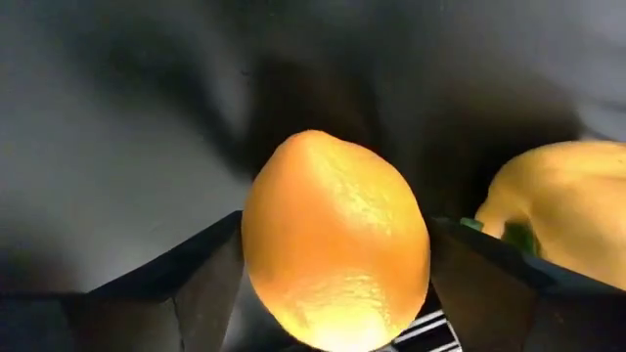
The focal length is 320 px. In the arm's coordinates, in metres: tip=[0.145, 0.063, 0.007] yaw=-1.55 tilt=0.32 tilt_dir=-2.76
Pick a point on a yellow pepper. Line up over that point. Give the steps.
Yellow pepper: at (564, 210)
Where the gripper would land: (343, 230)
Offset right in the image ~ 0.074 m
Offset up in the image ~ 0.007 m
Image right, in the arm's axes = (cos(yaw), sin(yaw)) = (cos(-1.55), sin(-1.55)) = (0.021, -1.000)
Image up, in the arm's axes = (-sin(yaw), cos(yaw)) = (1.000, 0.021)
Move = offset right * image right + offset up * image up = 0.074 * (0.021, -1.000) + 0.007 * (1.000, 0.021) = (0.009, -0.074) m
Goal = tip + move = (0.145, 0.063) + (0.009, -0.074) = (0.154, -0.011) m
Length of the move = sqrt(0.009**2 + (-0.074)**2) = 0.075 m
Lined up to begin with (within 0.02 m)? 0.075 >= 0.02, so no
